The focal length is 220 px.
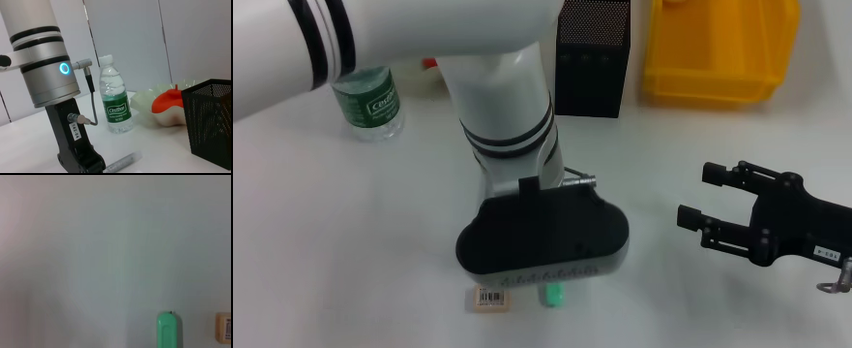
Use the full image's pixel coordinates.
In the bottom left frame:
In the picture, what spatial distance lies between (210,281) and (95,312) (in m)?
0.10

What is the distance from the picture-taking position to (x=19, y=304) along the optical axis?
0.21 metres

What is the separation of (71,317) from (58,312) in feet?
0.04

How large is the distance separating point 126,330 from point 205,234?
0.11 metres

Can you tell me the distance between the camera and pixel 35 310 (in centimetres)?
21.0

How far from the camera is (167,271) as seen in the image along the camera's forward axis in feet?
0.64

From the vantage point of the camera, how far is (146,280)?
0.643 feet

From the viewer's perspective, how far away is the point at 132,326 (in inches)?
7.78

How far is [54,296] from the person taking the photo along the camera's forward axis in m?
0.21

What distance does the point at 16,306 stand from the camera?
213 millimetres

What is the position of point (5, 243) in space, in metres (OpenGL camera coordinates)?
(-0.104, 0.019, -0.214)

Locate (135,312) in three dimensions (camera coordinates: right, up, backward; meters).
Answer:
(0.020, -0.045, -0.197)

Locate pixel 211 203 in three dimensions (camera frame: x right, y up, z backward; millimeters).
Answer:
(84, 51, -189)

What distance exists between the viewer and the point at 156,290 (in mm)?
195

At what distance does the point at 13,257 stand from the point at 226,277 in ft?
0.64

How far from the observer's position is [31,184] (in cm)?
21.0

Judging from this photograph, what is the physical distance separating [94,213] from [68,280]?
67 mm
